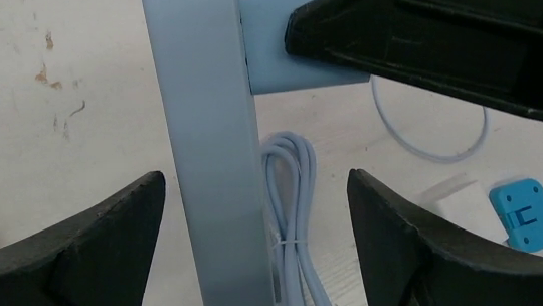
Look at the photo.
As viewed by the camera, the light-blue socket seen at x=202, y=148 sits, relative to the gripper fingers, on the left.
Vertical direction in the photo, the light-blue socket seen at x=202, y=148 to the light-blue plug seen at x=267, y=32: up.
